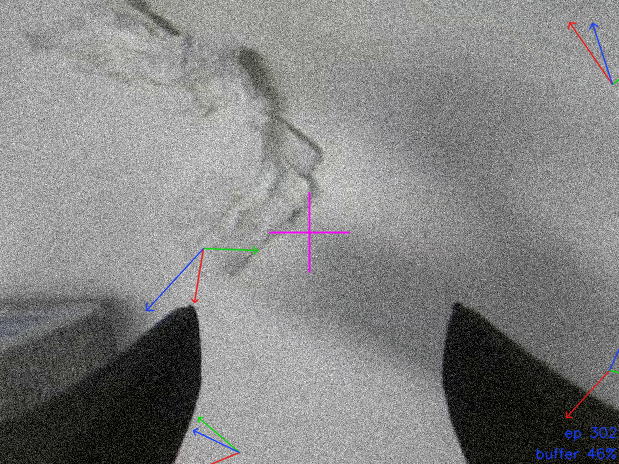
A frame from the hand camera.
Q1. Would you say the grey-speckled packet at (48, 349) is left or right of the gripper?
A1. Left.

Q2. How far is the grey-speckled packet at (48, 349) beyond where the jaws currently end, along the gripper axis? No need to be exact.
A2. 4 centimetres.

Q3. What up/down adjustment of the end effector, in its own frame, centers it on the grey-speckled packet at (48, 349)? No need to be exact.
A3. 3 centimetres down.

